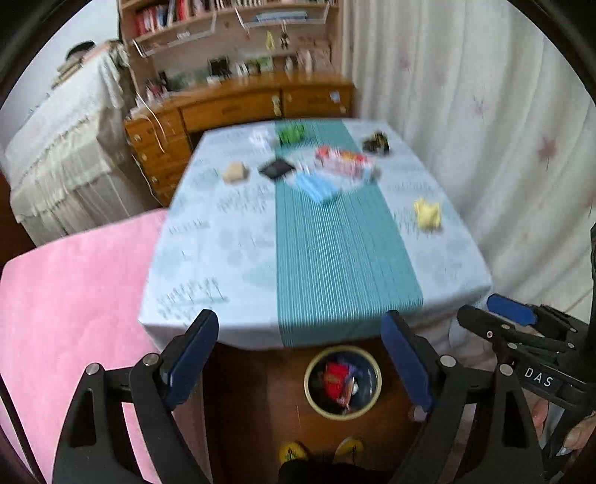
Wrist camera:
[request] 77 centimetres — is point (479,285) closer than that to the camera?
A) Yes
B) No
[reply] A) Yes
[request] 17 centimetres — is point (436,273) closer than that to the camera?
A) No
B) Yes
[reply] A) No
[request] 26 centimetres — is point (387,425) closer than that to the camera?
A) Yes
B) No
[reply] B) No
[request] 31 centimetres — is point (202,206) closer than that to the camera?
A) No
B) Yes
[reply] A) No
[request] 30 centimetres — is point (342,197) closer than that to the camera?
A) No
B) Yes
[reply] A) No
